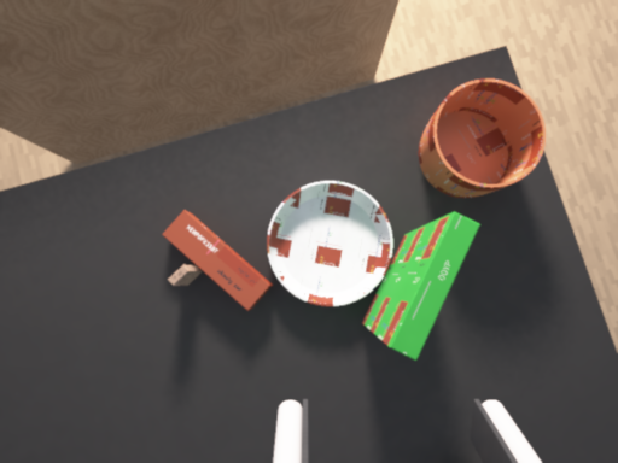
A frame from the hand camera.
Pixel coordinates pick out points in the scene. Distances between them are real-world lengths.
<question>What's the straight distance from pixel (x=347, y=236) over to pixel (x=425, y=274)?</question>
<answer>19.0 centimeters</answer>
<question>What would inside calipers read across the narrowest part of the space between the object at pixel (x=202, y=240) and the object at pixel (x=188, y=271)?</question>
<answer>0.4 centimeters</answer>
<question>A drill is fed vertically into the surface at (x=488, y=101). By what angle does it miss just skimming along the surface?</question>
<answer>3°</answer>
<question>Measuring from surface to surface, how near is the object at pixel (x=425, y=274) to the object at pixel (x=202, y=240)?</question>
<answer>11.3 centimeters</answer>
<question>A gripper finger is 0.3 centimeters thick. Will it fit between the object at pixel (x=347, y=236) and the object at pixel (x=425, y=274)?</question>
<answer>yes</answer>
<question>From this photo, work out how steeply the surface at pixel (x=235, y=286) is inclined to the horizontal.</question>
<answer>0°</answer>
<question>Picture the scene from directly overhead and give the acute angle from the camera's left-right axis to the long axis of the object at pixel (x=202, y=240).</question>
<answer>41°</answer>
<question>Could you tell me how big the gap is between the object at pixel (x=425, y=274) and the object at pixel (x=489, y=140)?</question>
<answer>6.2 centimeters</answer>
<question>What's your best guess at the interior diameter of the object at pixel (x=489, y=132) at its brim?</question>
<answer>10.9 centimeters</answer>
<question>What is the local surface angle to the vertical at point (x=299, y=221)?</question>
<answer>90°</answer>
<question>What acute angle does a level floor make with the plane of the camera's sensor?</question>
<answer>6°</answer>
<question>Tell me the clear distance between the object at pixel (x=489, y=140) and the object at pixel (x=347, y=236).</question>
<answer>6.9 centimeters</answer>
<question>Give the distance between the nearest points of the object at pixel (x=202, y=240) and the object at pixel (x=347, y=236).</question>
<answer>1.1 centimeters</answer>
